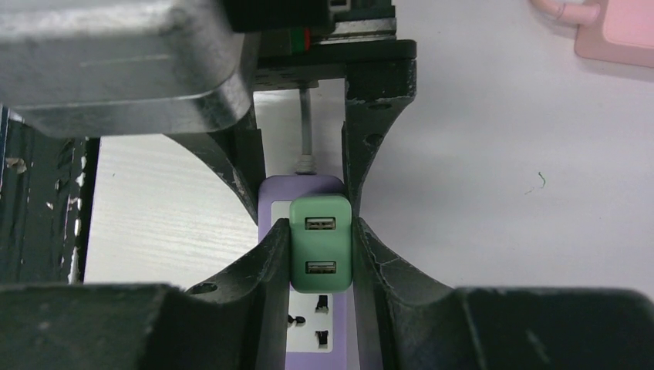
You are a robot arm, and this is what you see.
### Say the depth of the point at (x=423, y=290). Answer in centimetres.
approximately 7.0 centimetres

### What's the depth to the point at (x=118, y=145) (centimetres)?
approximately 23.4 centimetres

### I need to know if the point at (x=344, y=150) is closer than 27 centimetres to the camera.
yes

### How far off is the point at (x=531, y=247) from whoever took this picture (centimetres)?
approximately 22.2 centimetres

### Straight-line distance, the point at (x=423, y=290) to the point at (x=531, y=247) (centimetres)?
approximately 19.3 centimetres

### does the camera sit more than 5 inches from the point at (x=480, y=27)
yes

